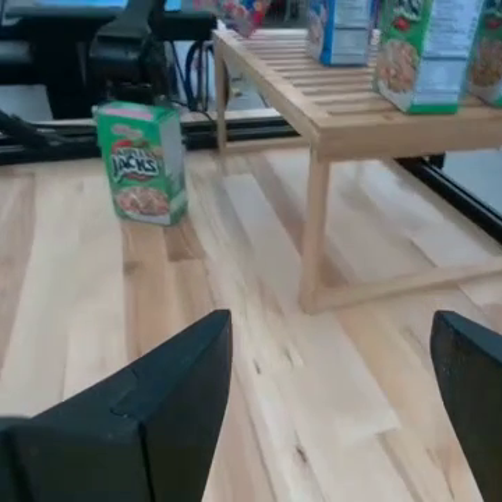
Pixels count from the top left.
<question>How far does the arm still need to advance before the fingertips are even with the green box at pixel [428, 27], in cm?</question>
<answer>around 23.7 cm</answer>
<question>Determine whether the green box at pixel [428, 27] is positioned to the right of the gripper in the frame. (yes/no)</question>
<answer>yes</answer>
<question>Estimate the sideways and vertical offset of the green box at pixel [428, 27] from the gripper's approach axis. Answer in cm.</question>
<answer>right: 8.0 cm and up: 9.4 cm</answer>
